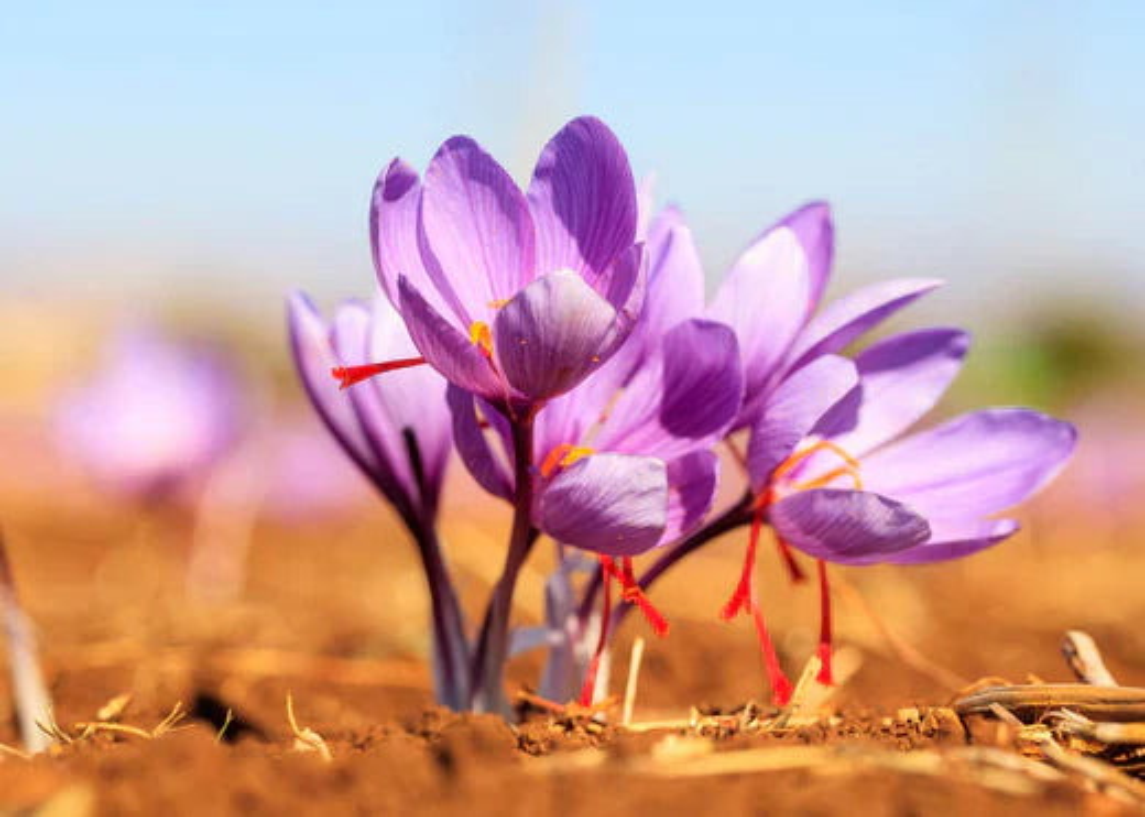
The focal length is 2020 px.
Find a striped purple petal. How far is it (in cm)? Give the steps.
Location: (582, 201)
Opposite edges: (582, 274), (586, 117)
Size in pixels = √((586 - 582)² + (274 - 117)²) = 157 px
True size ≈ 2.3 cm
Distance from the camera = focal length · true size / size in pixels = 2020 · 2.3 / 157 = 29.6 cm
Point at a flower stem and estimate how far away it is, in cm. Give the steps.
Location: (507, 582)
Opposite edges: (485, 710), (531, 415)
Size in pixels = √((531 - 485)² + (710 - 415)²) = 299 px
True size ≈ 4.9 cm
Distance from the camera = focal length · true size / size in pixels = 2020 · 4.9 / 299 = 33.1 cm
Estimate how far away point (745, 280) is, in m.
0.32
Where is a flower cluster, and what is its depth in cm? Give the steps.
Location: (639, 401)
Opposite edges: (296, 322), (1036, 487)
Size in pixels = √((1036 - 296)² + (487 - 322)²) = 758 px
True size ≈ 11.6 cm
Distance from the camera = focal length · true size / size in pixels = 2020 · 11.6 / 758 = 30.9 cm
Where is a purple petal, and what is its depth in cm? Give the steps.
Location: (972, 463)
Opposite edges: (864, 483), (1075, 441)
Size in pixels = √((1075 - 864)² + (483 - 441)²) = 215 px
True size ≈ 3.5 cm
Distance from the camera = focal length · true size / size in pixels = 2020 · 3.5 / 215 = 32.9 cm
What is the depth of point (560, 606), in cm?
33.6
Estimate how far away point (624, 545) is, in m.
0.30
